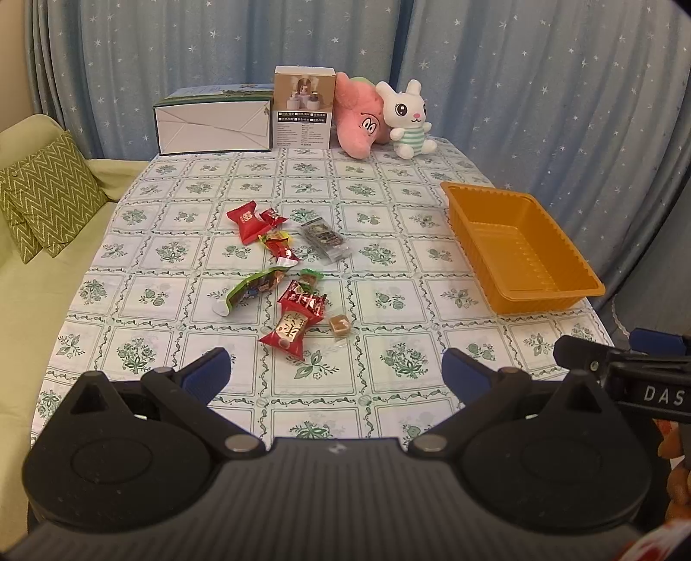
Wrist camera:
- Guess how far the surface at (460, 388) is from the lens.
A. 114 mm B. 193 mm
- A. 114 mm
- Work out how far the surface at (558, 405) is from the camera's viewpoint.
A. 40 mm B. 64 mm
- B. 64 mm
- Which would the camera see as farther away: the surface at (287, 237) or the surface at (352, 55)?
A. the surface at (287, 237) B. the surface at (352, 55)
- B. the surface at (352, 55)
- the depth at the surface at (524, 59)?
A. 1470 mm B. 692 mm
- B. 692 mm
- hey which is further back, the surface at (445, 81) or the surface at (203, 283)
A. the surface at (445, 81) B. the surface at (203, 283)
- A. the surface at (445, 81)
